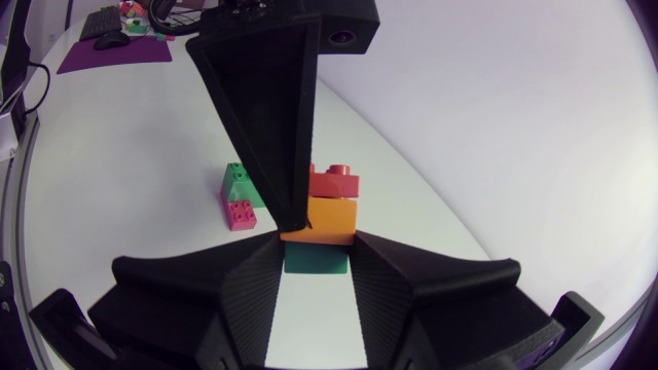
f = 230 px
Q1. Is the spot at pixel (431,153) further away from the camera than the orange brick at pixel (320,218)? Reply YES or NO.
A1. YES.

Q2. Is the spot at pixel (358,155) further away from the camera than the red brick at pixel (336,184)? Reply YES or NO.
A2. YES.

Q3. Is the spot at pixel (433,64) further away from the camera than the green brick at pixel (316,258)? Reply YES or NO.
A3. YES.

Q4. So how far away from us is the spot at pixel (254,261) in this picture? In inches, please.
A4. 2.5

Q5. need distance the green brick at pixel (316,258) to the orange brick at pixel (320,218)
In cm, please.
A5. 2.4

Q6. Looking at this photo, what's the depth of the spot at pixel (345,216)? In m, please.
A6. 0.095

